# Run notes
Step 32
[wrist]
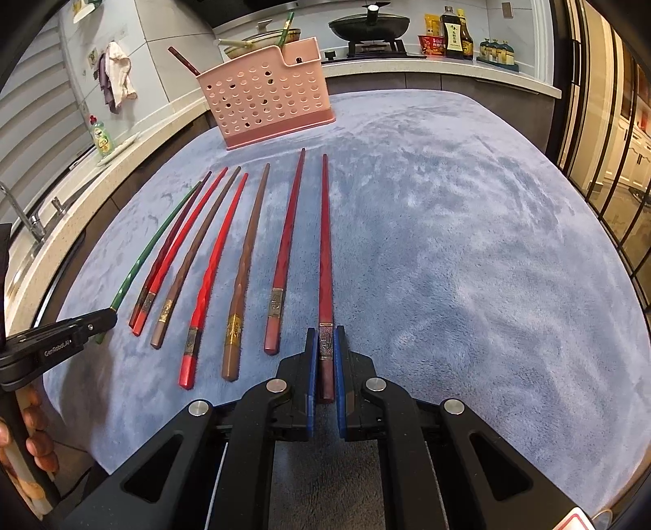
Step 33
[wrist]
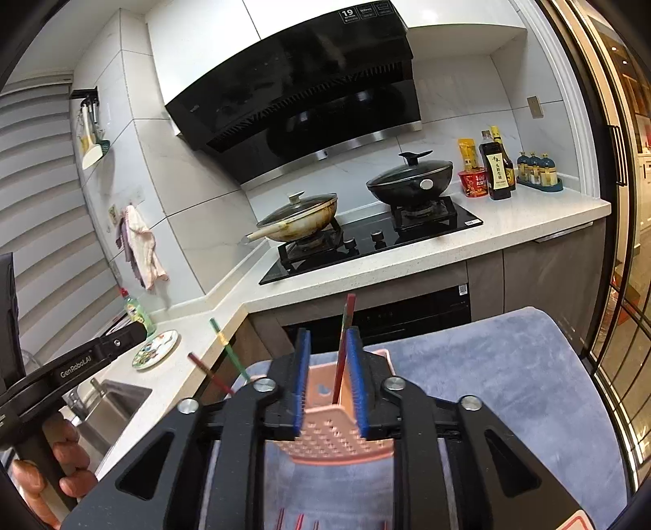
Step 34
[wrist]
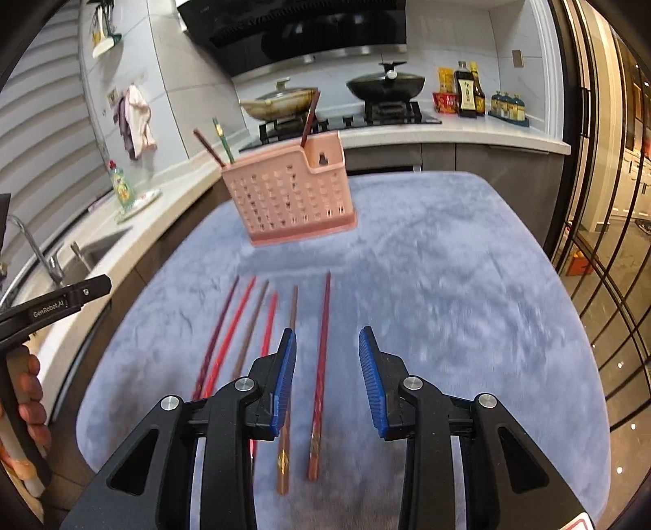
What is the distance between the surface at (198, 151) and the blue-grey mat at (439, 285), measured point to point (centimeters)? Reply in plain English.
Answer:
A straight line from the surface at (198, 151) to the blue-grey mat at (439, 285) would be 99 cm long.
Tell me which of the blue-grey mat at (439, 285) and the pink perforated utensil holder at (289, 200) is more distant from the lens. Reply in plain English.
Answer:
Between the blue-grey mat at (439, 285) and the pink perforated utensil holder at (289, 200), the object deeper in the scene is the pink perforated utensil holder.
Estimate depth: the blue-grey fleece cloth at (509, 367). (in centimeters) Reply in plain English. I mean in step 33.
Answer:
The distance between the lens and the blue-grey fleece cloth at (509, 367) is 29 cm.
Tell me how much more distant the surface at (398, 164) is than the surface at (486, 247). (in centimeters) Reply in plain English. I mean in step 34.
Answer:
The additional distance from the camera to the surface at (398, 164), beyond the surface at (486, 247), is 44 cm.
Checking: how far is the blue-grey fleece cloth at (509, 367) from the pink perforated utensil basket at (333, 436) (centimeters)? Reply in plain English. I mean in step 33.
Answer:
The straight-line distance between the blue-grey fleece cloth at (509, 367) and the pink perforated utensil basket at (333, 436) is 28 cm.
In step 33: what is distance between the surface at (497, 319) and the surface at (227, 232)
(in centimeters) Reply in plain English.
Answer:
A string stretched from the surface at (497, 319) to the surface at (227, 232) would measure 99 cm.
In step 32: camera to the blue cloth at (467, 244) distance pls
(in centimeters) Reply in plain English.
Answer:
From where the picture was taken, the blue cloth at (467, 244) is about 14 cm away.
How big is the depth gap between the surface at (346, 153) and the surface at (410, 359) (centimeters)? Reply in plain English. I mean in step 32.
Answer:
Relative to the surface at (410, 359), the surface at (346, 153) is further back by 14 cm.
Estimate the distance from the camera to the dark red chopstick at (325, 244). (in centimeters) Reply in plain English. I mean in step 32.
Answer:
Measured from the camera, the dark red chopstick at (325, 244) is 17 cm away.
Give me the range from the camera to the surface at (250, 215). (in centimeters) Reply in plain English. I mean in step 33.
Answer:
The distance from the camera to the surface at (250, 215) comes out to 122 cm.
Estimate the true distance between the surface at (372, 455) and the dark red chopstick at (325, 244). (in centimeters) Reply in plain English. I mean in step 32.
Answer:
A straight line from the surface at (372, 455) to the dark red chopstick at (325, 244) would be 13 cm long.
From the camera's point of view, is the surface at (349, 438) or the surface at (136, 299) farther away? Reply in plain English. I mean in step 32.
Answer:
Between the surface at (136, 299) and the surface at (349, 438), the object deeper in the scene is the surface at (136, 299).
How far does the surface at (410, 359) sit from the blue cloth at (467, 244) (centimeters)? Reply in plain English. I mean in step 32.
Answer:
Measured in 3D, the distance from the blue cloth at (467, 244) to the surface at (410, 359) is 8 cm.
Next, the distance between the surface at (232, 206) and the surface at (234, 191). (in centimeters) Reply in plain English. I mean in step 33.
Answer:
From the surface at (232, 206) to the surface at (234, 191) it is 9 cm.
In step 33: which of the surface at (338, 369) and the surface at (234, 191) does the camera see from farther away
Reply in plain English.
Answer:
Of the pair the surface at (338, 369) and the surface at (234, 191), the one farther out is the surface at (234, 191).
